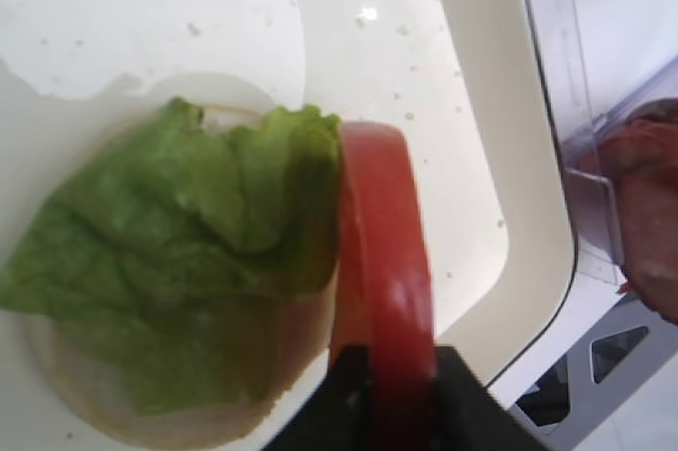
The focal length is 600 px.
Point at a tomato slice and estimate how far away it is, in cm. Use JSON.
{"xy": [385, 297], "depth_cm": 9.9}
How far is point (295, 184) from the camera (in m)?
0.14
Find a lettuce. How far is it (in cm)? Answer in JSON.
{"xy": [170, 250], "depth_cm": 12.7}
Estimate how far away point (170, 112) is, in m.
0.12
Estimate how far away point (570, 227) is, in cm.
21.0
